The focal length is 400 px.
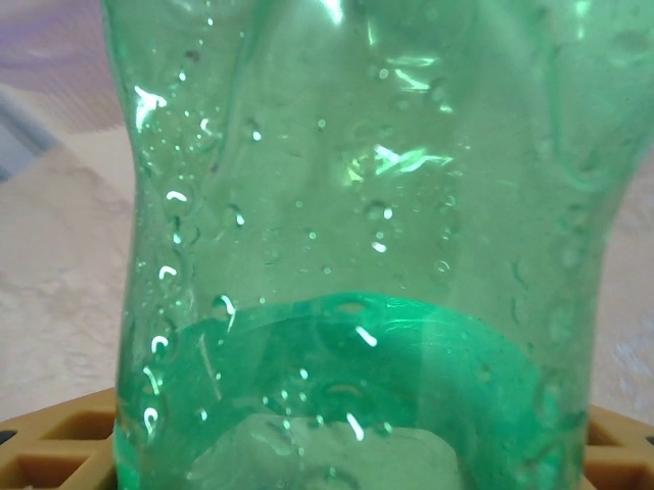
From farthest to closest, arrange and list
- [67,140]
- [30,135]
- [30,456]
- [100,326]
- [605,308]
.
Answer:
1. [30,135]
2. [100,326]
3. [605,308]
4. [67,140]
5. [30,456]

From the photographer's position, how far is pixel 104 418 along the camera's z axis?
0.231ft

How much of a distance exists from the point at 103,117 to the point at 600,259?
0.43 meters

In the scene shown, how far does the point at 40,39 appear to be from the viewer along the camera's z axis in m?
0.22

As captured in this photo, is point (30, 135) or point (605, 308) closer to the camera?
point (605, 308)

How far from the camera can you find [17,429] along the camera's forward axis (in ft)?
0.21

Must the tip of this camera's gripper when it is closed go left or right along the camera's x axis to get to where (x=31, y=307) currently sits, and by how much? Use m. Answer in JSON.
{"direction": "left", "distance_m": 0.337}

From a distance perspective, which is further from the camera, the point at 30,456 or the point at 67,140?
the point at 67,140

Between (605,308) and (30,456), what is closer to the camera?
(30,456)

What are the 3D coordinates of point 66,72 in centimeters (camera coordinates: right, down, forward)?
(-15.5, -10.2, 24.1)

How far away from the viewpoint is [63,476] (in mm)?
60

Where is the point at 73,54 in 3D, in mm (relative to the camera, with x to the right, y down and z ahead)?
(-146, -109, 232)

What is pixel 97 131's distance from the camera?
28.5 cm

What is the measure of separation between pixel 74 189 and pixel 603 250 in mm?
635

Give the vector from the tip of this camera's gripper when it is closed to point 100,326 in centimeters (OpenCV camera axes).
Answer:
(-24.1, 5.6, 33.4)

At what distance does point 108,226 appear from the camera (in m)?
0.50

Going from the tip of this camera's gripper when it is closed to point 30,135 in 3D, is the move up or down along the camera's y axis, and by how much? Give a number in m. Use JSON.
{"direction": "up", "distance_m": 0.205}

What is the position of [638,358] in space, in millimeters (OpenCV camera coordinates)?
(256, 95, 325)

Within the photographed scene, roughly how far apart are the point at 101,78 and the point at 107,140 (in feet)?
0.19

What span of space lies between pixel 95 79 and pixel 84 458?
0.837 ft

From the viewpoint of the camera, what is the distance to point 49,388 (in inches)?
15.82

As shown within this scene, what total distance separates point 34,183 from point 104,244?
0.619ft

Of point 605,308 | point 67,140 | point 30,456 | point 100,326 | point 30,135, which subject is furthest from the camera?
point 30,135

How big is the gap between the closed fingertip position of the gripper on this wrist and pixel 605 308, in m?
0.35

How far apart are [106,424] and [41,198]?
0.60 m

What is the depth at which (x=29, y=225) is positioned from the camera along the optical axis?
1.726 feet

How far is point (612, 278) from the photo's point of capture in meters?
0.36
